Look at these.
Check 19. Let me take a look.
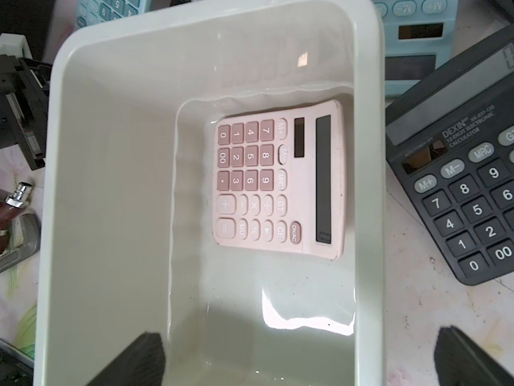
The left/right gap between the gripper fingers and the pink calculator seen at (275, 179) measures 0.8in left.
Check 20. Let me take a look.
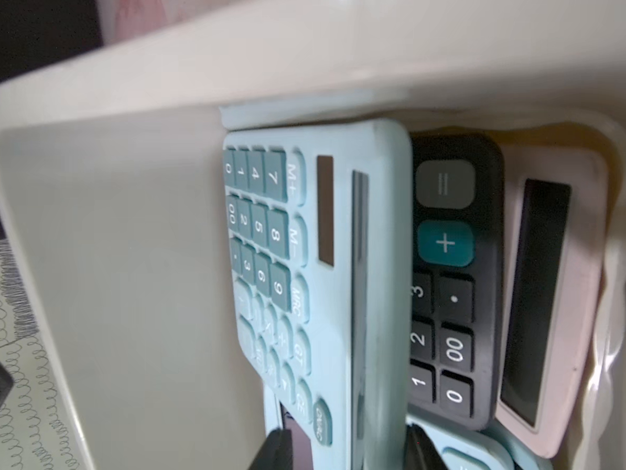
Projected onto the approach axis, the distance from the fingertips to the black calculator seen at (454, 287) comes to 2.4in.
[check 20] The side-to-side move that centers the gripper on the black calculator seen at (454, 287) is 1.8in right.
